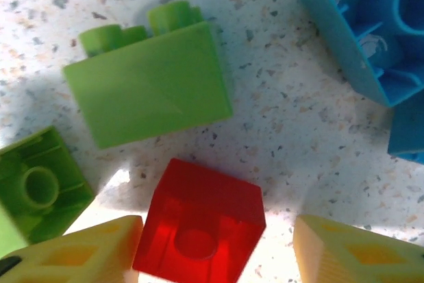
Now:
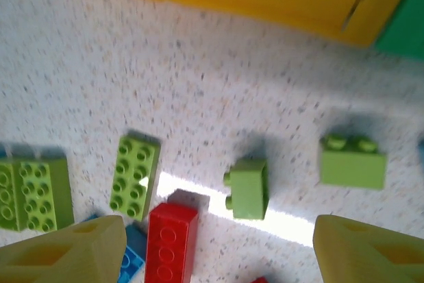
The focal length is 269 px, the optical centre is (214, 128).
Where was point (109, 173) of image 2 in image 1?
out of view
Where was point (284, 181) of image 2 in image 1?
[103, 155]
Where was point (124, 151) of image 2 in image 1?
out of view
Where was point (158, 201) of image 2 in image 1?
out of view
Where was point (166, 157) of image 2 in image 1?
out of view
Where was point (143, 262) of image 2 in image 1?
out of view
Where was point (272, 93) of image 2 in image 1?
out of view
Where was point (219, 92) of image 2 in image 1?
out of view
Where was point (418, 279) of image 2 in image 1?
on the gripper
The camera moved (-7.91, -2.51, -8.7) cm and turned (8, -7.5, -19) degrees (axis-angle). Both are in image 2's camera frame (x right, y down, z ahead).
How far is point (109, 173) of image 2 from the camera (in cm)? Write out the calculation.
Same point in image 1: out of view, so can't triangulate
Depth by eye ≈ 22.8 cm
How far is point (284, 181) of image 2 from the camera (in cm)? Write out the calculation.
Same point in image 1: (103, 155)
Lens distortion: small
Without the rotation = (103, 155) rotated by (-8, 7.5, 19) degrees = (132, 160)
Disparity in x = 132 − 284 = -152 px
Pixels from centre = 132 − 214 = -82 px
Depth = (focal length × move right − pixels from centre × move ahead) / disparity = (269 × (-7.91) − (-82) × (-8.7)) / (-152) = (-2127.79 − 713.4) / (-152) = -2841.19 / (-152) = 18.7 cm
